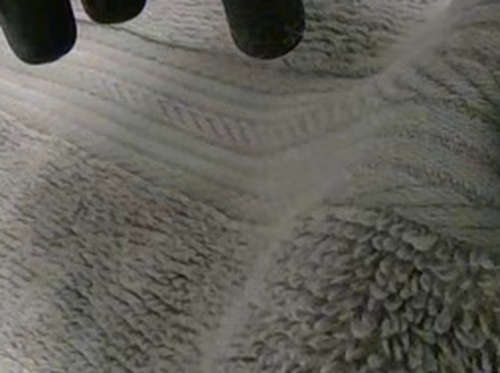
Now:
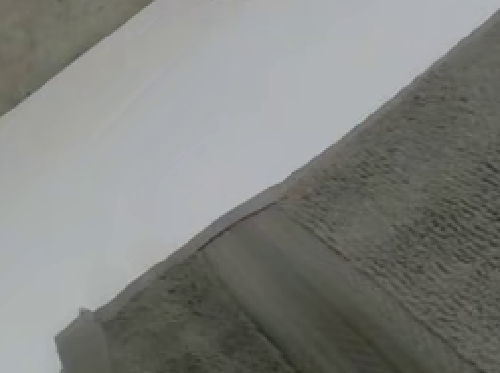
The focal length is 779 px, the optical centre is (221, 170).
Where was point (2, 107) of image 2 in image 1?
out of view
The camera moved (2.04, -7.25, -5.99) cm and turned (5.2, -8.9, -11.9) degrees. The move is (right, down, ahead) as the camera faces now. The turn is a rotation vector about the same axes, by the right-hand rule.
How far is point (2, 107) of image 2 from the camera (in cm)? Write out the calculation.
In image 1: out of view, so can't triangulate
Depth ≈ 67.5 cm
